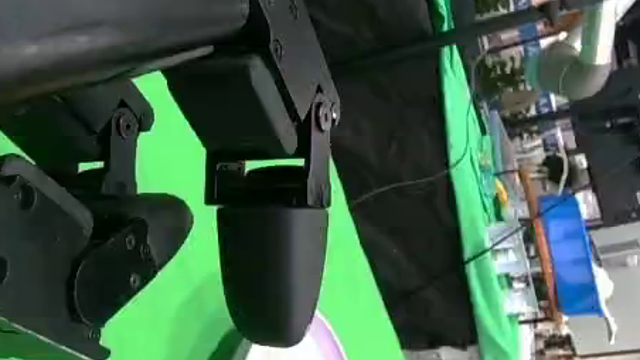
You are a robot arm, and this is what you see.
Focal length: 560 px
> how long is the thing, the blue bin
Use a full sentence.
From one end to the other, the blue bin is roughly 23.9 cm.
> please estimate depth for the blue bin
Use a full sentence.
In this image, the depth of the blue bin is roughly 112.2 cm.
